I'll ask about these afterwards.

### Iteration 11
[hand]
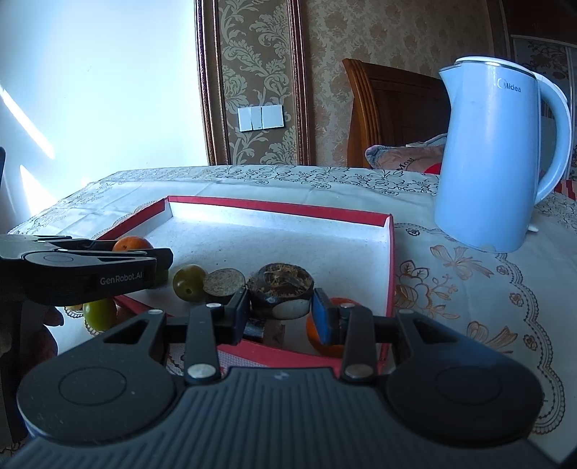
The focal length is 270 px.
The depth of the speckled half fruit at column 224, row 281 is 19.8cm.

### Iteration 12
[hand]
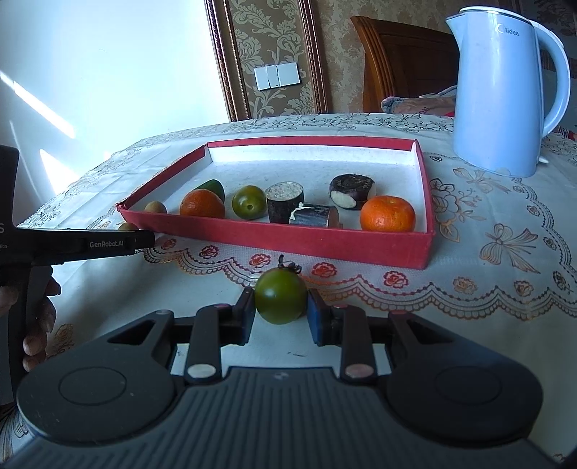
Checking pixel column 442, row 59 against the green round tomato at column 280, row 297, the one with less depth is the green round tomato at column 280, row 297.
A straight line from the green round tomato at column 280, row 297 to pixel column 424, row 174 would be 18.5cm long.
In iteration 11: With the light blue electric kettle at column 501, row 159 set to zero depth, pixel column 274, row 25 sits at 59.3cm.
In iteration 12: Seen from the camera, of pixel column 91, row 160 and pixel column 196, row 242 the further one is pixel column 91, row 160.
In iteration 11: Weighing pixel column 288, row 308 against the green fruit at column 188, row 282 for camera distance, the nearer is pixel column 288, row 308.
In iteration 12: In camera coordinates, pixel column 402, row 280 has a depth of 17.2cm.
